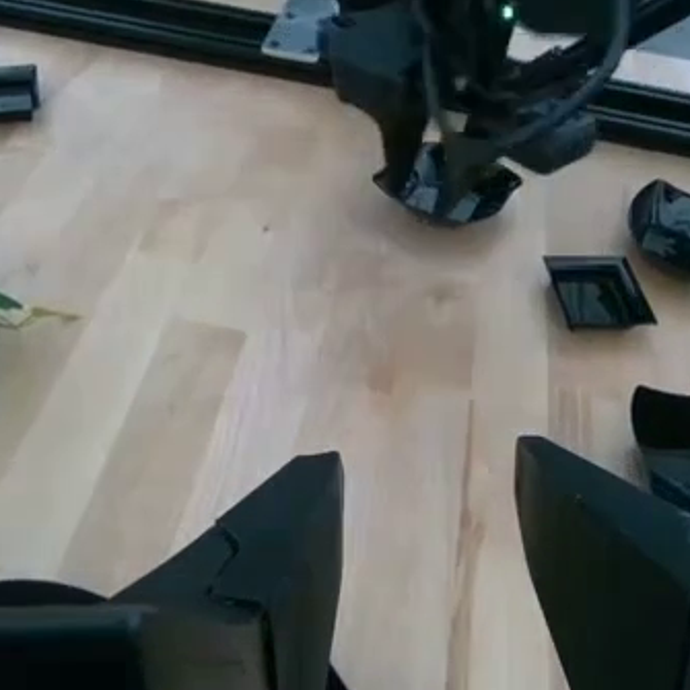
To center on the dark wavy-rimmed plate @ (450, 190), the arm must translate right.
